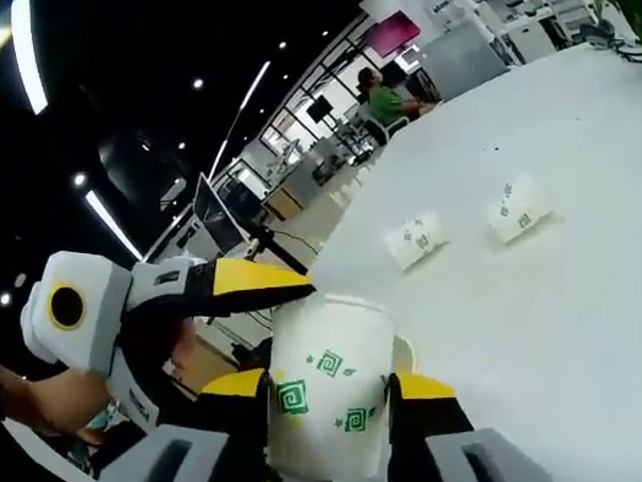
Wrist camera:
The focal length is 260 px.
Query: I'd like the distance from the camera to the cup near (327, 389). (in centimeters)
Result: In camera coordinates, the cup near (327, 389) has a depth of 8.7 cm.
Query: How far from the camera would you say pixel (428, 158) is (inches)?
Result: Pixel (428, 158) lies at roughly 25.0 in from the camera.
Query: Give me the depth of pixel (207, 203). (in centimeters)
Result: Looking through the camera, pixel (207, 203) is about 73.7 cm away.
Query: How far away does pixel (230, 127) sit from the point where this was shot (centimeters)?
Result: The range from the camera to pixel (230, 127) is 477.9 cm.
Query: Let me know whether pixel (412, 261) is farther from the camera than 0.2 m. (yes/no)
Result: yes
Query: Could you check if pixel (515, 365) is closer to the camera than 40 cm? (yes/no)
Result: yes
